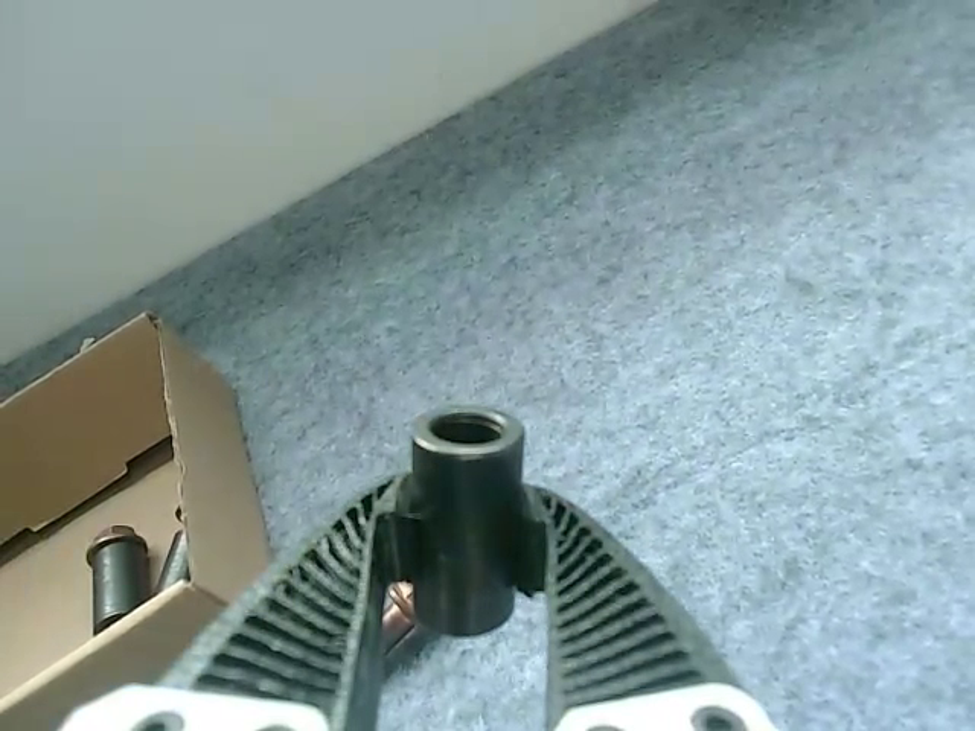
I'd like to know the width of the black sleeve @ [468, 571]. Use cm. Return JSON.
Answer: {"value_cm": 2.3}
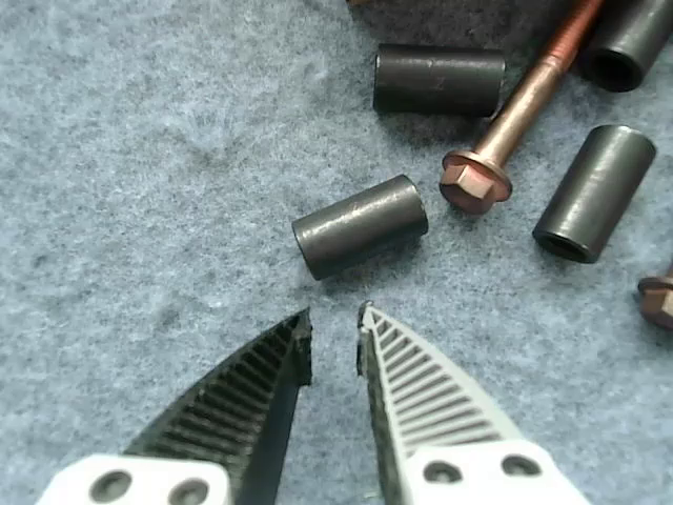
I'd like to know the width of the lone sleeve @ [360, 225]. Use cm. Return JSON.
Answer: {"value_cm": 1.7}
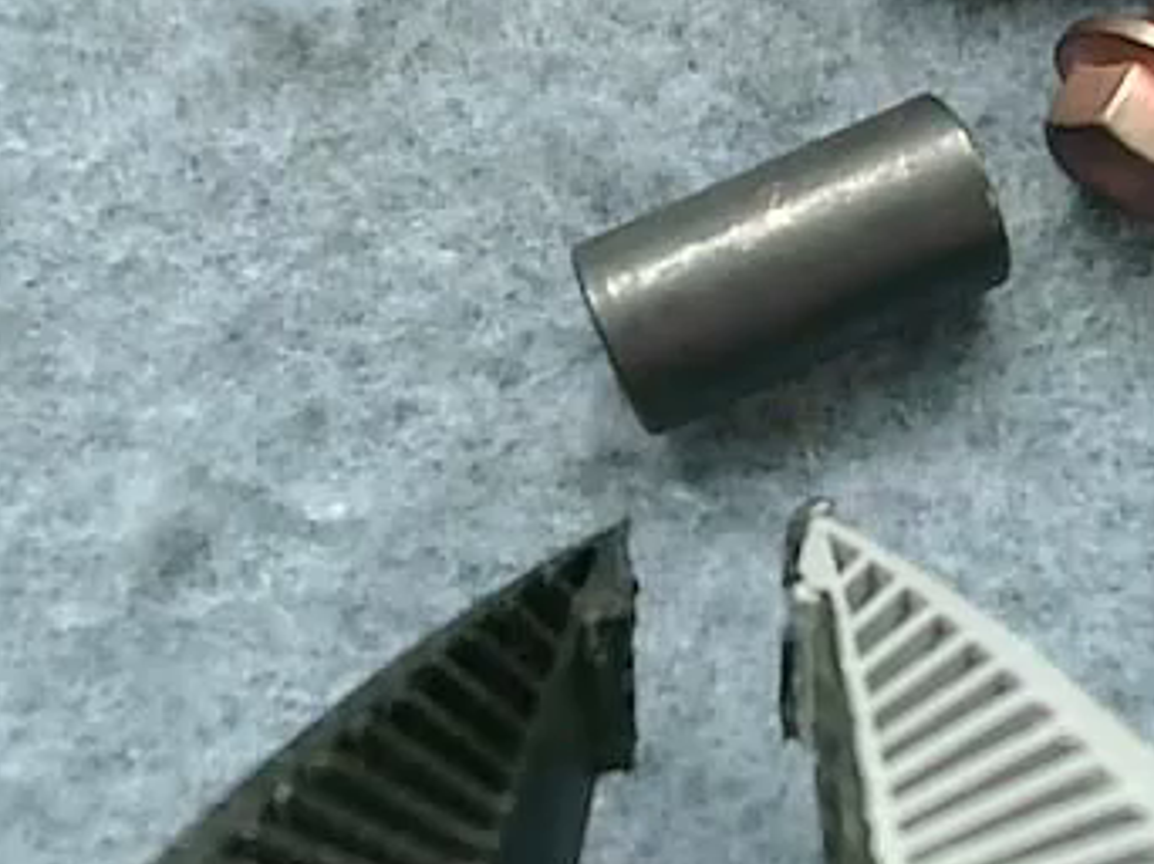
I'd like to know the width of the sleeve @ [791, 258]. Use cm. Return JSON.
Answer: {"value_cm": 1.7}
